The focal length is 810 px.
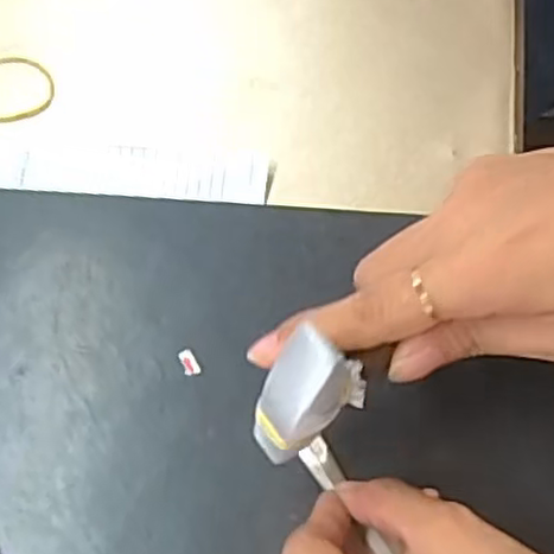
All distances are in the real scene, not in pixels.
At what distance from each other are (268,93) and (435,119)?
8.8 centimetres

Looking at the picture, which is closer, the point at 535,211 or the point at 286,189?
the point at 535,211

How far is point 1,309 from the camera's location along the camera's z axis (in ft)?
1.189

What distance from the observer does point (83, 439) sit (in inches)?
13.37

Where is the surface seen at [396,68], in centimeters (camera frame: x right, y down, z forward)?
(6.5, -11.3, 43.1)

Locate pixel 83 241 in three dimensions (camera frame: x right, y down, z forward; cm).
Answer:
(-8.7, -1.6, 37.5)

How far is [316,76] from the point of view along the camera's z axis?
0.425m

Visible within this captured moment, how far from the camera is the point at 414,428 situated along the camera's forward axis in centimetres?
33.1

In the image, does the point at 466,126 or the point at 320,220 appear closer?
the point at 320,220

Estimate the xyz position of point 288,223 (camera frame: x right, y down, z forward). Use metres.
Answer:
(0.006, -0.025, 0.370)

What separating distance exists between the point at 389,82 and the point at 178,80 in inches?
4.41

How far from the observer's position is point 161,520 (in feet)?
1.071

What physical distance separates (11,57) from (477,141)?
0.249 metres

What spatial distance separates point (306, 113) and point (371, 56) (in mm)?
53

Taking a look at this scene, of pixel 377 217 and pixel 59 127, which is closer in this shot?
pixel 377 217

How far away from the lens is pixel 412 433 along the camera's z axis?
33.1 centimetres

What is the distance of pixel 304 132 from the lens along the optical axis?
0.411 meters

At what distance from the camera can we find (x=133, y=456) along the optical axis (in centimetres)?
33.7

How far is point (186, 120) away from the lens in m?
0.414

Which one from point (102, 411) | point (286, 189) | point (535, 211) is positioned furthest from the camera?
point (286, 189)

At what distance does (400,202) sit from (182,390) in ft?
0.458

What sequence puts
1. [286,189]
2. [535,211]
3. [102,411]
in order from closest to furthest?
[535,211]
[102,411]
[286,189]

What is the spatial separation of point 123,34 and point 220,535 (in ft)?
0.881
